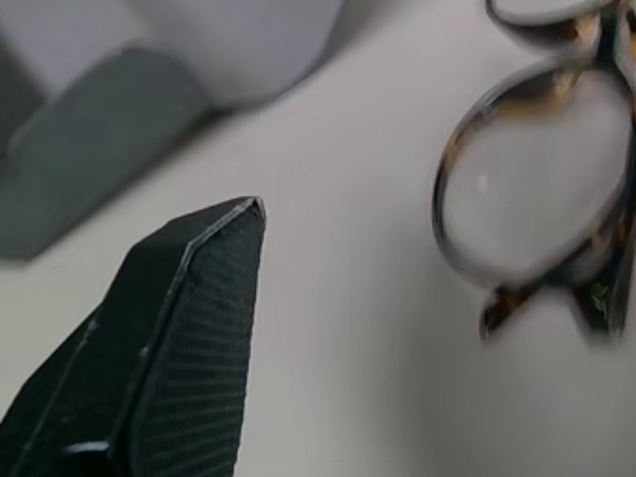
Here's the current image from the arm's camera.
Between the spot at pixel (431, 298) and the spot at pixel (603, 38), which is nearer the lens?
spot at pixel (431, 298)

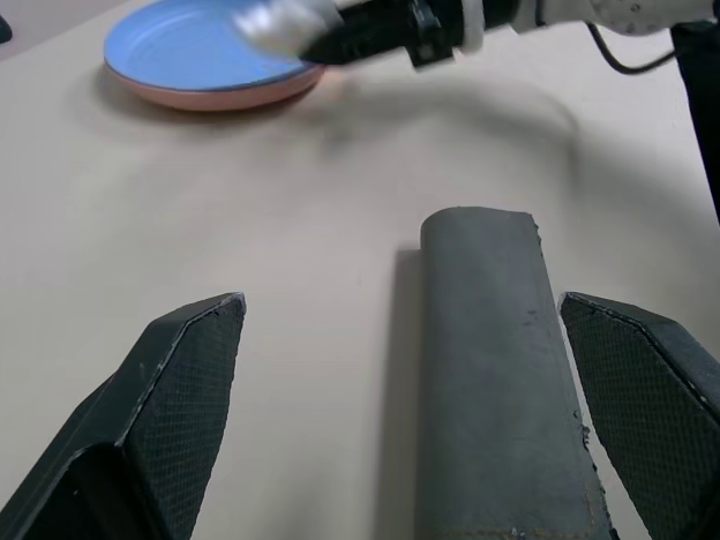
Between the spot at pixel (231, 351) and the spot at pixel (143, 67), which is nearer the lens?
spot at pixel (231, 351)

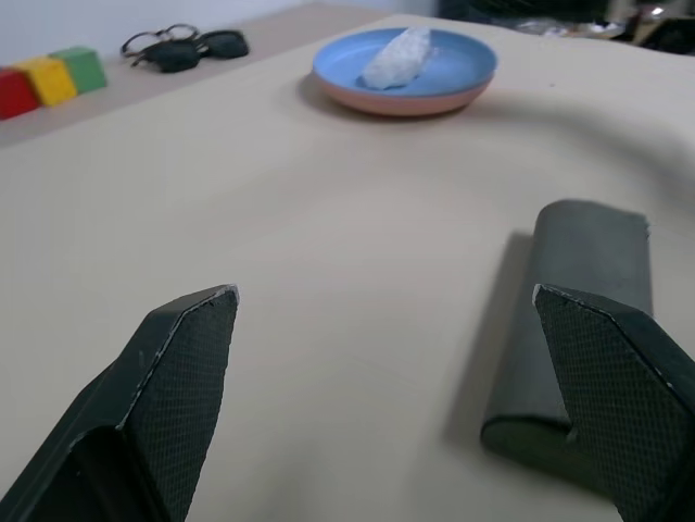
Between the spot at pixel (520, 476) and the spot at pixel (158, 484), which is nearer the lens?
spot at pixel (158, 484)

